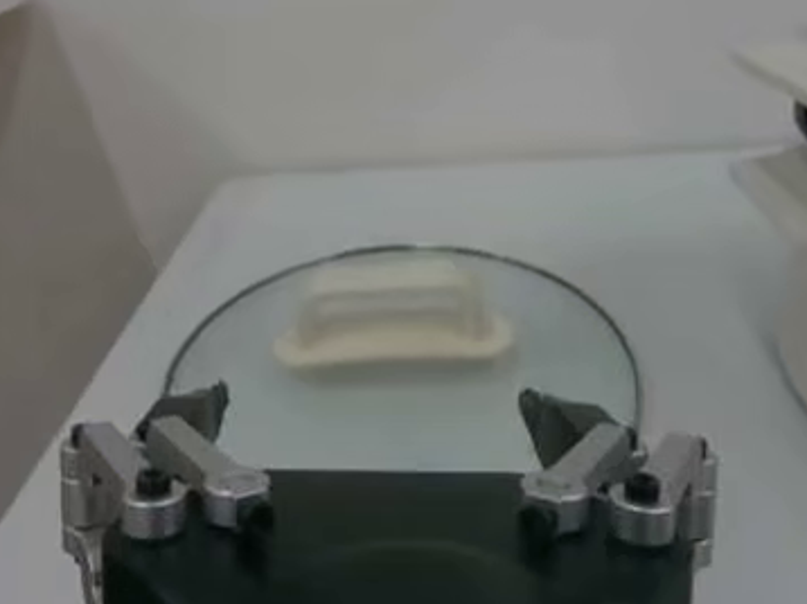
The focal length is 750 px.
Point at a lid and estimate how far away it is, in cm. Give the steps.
Pixel: (377, 352)
Edges: (176, 359), (632, 359)
Apparent span = 632 - 176 = 456 px
Physical span ~ 27.0 cm
Distance = focal length * physical span / apparent span = 750 * 27.0 / 456 = 44.4 cm
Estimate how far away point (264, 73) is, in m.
0.685
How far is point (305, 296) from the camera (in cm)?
42.9
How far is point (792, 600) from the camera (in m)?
0.282
